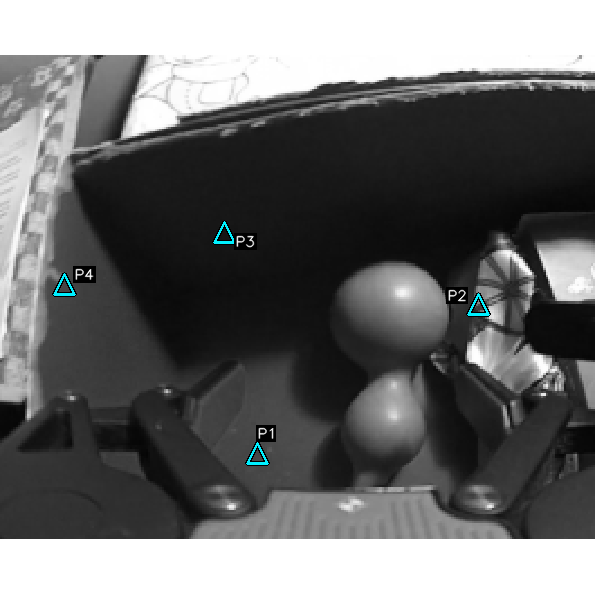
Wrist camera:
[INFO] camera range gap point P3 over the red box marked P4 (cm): 7
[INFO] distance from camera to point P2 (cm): 20
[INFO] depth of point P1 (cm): 23
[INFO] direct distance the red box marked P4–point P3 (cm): 9
